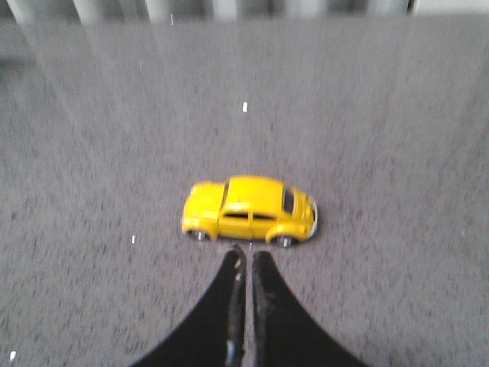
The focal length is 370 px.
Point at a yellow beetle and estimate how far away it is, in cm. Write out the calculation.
Position in the image: (245, 206)
Edge pixels: (185, 204), (317, 215)
Span in the image = √((317 − 185)² + (215 − 204)²) = 132 px
Real span ≈ 10.8 cm
Distance from the camera = focal length × real span / span in the image = 370 × 10.8 / 132 = 30.3 cm
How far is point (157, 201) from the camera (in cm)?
33.9
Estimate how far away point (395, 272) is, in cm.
27.6
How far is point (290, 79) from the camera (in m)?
0.46
